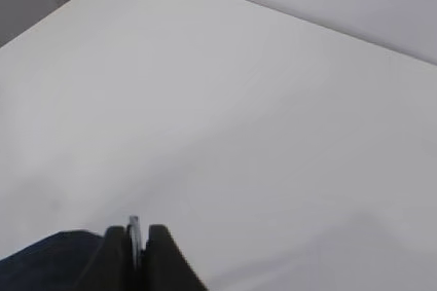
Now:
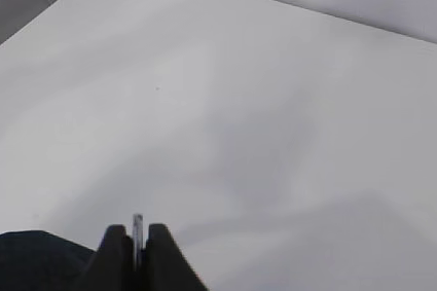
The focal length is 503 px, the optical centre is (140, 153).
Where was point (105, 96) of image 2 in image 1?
[119, 96]
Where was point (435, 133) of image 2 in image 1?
out of view
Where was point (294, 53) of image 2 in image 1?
[307, 66]
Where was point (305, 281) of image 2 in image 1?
[315, 280]
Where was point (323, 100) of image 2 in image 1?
[334, 112]
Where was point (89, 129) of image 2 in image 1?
[104, 127]
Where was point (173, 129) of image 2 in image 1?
[187, 131]
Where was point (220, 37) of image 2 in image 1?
[234, 46]
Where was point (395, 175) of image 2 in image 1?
[401, 185]
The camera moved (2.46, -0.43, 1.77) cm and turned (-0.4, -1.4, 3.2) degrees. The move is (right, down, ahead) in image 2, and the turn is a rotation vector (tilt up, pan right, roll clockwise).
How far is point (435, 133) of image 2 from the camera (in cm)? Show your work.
Same point in image 1: out of view, so can't triangulate
Estimated depth ≈ 32.4 cm
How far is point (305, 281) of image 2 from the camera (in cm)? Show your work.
Same point in image 1: (315, 280)
Lens distortion: small
Without the rotation = (315, 280) rotated by (0.4, 1.4, -3.2) degrees = (335, 267)
Parallax in x = 335 − 305 = 30 px
Pixels from centre = 335 − 140 = 195 px
Depth = (focal length × move right − pixels from centre × move ahead) / parallax = (503 × 2.46 − 195 × 1.77) / 30 = (1237.38 − 345.15) / 30 = 892.23 / 30 = 29.7 cm
